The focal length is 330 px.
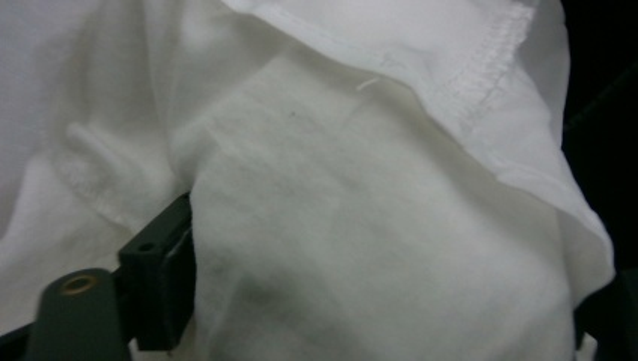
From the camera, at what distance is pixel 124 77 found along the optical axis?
0.118 meters

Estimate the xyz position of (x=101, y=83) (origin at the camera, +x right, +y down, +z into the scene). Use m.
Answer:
(-0.080, -0.036, 0.118)

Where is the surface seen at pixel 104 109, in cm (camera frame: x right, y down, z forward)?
(-7.9, -2.6, 11.9)

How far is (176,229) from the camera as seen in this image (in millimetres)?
78

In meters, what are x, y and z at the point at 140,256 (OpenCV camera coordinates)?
(-0.037, 0.016, 0.068)

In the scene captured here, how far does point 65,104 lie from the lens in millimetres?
121

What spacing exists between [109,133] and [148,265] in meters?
0.073

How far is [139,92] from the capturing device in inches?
4.67

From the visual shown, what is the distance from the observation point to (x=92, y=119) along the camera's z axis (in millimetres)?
120

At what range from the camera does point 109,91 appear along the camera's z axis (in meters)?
0.118

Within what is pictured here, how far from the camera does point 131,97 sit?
0.390ft

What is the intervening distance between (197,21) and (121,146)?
0.181 feet

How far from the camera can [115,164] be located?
110 millimetres

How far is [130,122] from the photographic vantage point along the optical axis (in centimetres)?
11.8

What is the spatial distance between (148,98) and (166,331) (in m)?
0.085
